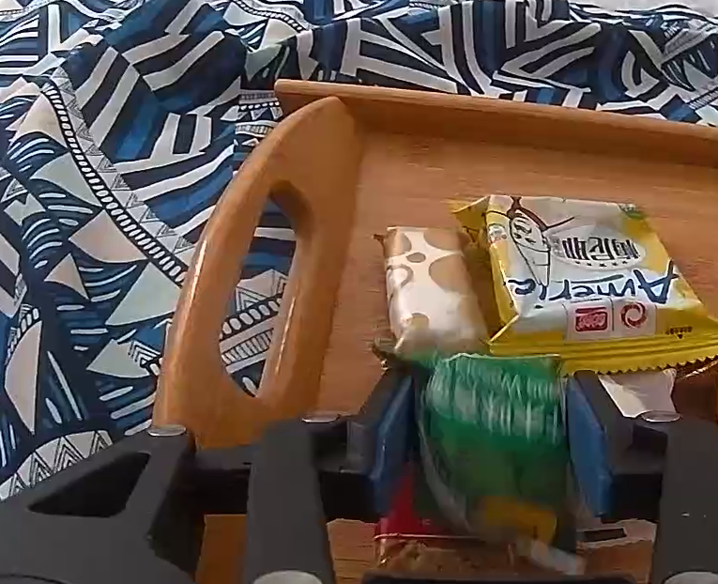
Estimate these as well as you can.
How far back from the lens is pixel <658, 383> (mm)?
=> Around 179 mm.
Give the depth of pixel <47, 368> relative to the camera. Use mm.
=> The camera is 186 mm from pixel <47, 368>.
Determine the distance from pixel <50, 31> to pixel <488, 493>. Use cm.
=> Looks like 39.6 cm.
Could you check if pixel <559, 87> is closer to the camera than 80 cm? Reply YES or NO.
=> YES
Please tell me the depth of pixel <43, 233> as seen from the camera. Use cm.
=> Pixel <43, 233> sits about 21.9 cm away.
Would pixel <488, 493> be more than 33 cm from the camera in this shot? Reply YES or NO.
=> NO
